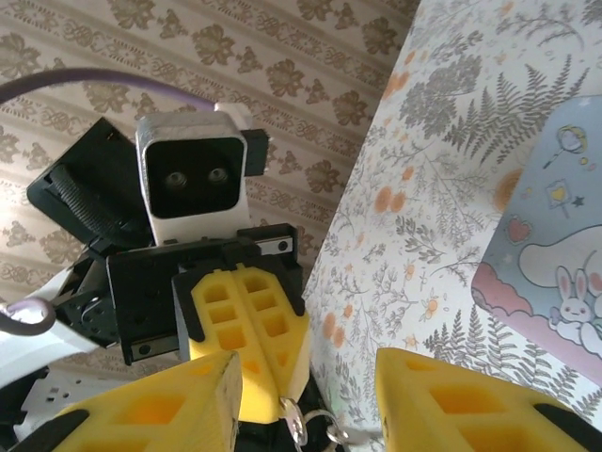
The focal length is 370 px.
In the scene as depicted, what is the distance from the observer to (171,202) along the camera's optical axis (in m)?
0.17

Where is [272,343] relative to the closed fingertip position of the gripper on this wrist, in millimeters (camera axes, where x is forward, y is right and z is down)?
(48, -13, 10)

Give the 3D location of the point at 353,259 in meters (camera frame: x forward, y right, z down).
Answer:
(0.547, 0.073, 0.050)

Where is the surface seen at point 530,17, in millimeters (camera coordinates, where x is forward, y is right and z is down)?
(358, 223, -205)

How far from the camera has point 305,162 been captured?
2.359 feet

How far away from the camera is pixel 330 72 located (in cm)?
68.5

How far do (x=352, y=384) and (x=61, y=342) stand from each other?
31.5cm

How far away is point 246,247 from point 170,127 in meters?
0.07

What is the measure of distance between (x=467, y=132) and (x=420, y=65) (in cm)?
19.6

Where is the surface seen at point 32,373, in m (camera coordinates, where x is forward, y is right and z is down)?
(0.389, -0.291, 0.158)

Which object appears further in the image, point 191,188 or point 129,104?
point 129,104

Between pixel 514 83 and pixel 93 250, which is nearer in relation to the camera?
pixel 93 250

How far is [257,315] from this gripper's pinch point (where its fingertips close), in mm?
61

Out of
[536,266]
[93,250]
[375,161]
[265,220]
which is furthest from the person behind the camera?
[265,220]

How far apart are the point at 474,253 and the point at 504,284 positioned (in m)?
0.13

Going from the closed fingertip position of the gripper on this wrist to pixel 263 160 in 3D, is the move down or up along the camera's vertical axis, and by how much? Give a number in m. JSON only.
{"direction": "up", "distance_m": 0.068}

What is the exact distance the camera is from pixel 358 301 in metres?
0.49

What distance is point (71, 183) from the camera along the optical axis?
0.21 metres

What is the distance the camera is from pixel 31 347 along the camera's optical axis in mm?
287

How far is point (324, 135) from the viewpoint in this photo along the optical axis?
713mm

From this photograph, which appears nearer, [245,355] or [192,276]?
[245,355]

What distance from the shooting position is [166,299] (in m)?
0.18

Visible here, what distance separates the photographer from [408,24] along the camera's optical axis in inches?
27.32

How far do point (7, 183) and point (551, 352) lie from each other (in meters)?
0.77

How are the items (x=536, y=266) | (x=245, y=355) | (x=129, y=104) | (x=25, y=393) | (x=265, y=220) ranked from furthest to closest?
1. (x=265, y=220)
2. (x=129, y=104)
3. (x=25, y=393)
4. (x=536, y=266)
5. (x=245, y=355)

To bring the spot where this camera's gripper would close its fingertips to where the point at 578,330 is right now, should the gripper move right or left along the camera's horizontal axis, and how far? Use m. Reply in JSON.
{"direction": "right", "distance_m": 0.122}

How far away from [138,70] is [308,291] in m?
0.48
